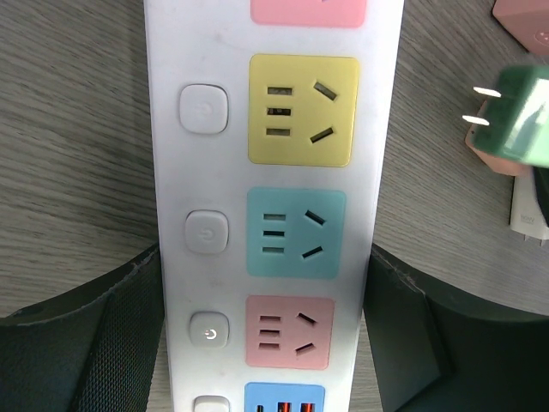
camera range to the surface at (117,29) = 11.9 cm
camera range to the surface at (473,83) = 21.6 cm
distance from camera to the surface at (364,291) = 12.7 cm
the surface at (180,196) distance from viewpoint = 11.5 cm
camera range to the surface at (336,172) = 11.2 cm
spatial distance the surface at (324,195) to the surface at (180,196) = 4.9 cm
camera range to the surface at (324,195) = 11.4 cm
